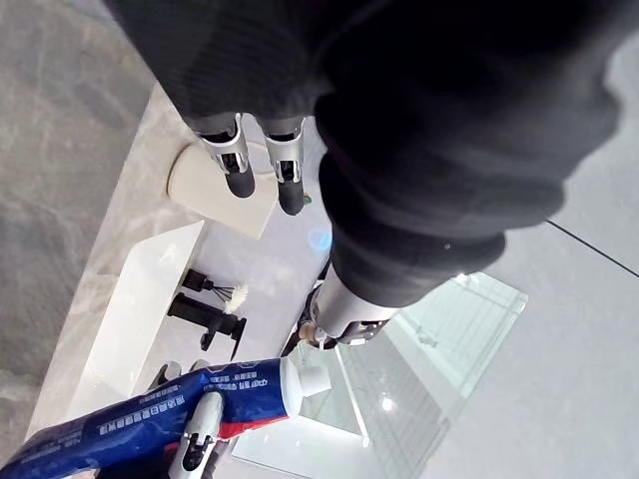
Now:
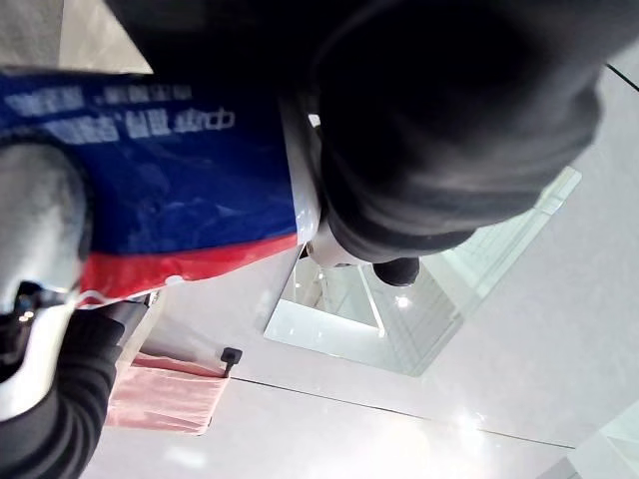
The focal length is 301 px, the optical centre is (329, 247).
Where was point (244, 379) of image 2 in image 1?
out of view
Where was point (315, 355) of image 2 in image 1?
[295, 470]
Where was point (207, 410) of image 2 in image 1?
out of view
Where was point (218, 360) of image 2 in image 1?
out of view
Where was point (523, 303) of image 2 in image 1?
[509, 405]
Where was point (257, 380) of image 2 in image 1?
out of view
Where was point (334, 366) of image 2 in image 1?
out of view
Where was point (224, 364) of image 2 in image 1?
out of view
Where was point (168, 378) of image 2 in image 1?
out of view
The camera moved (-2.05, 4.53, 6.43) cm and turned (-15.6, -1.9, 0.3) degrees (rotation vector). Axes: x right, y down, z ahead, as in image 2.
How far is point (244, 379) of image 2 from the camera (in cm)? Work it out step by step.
In image 1: out of view, so can't triangulate
Depth by eye: about 99.5 cm
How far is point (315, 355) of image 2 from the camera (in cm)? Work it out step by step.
In image 1: (295, 470)
Lens distortion: small
With the camera's turn undone = (295, 470) rotated by (15.6, 1.9, -0.3) degrees = (310, 362)
Shift in y = 362 - 355 = 7 px, too small to triangulate
Depth by eye: about 99.0 cm
